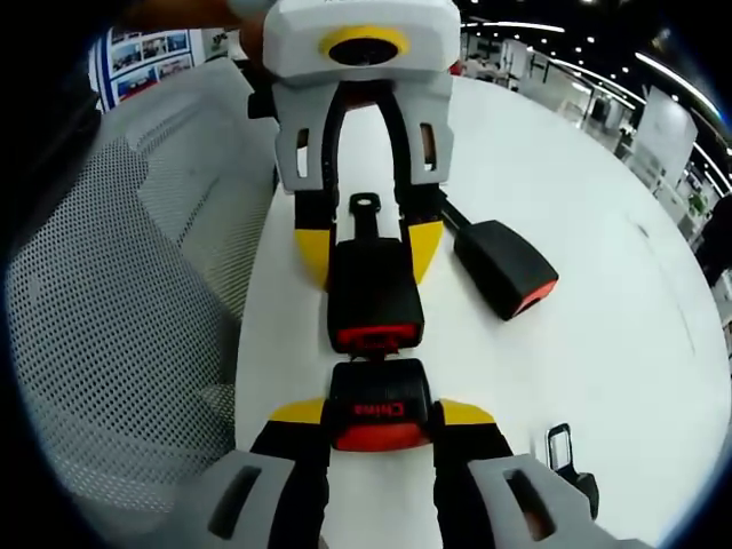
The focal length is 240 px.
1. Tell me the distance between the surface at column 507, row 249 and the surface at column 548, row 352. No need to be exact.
~8 centimetres
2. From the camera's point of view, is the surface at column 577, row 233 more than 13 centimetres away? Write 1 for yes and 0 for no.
1
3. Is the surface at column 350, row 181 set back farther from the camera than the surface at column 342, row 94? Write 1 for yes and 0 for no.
1
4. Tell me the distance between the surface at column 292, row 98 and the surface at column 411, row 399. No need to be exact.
~16 centimetres
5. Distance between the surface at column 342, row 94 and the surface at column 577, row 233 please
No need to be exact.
~28 centimetres
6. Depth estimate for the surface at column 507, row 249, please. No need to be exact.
~15 centimetres
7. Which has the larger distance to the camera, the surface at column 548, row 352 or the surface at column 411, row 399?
the surface at column 548, row 352
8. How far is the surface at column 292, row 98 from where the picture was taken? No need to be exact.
~9 centimetres
